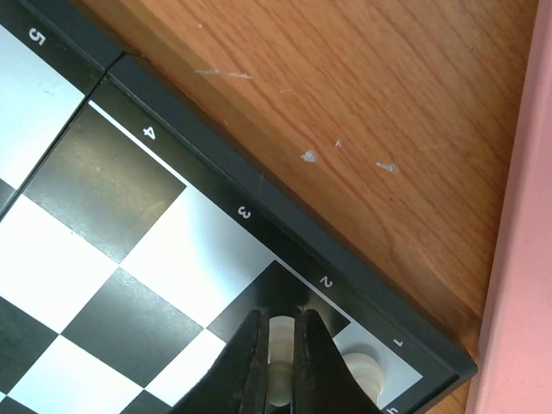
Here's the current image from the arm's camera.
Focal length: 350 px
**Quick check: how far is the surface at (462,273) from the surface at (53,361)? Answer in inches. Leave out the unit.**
5.4

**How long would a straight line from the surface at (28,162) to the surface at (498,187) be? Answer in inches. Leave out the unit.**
5.4

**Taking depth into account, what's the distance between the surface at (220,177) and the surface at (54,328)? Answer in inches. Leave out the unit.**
2.8

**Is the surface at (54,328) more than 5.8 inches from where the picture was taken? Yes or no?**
No.

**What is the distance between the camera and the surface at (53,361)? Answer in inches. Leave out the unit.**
4.4

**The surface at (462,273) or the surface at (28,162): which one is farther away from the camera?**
surface at (462,273)

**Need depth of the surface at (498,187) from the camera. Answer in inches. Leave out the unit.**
4.3

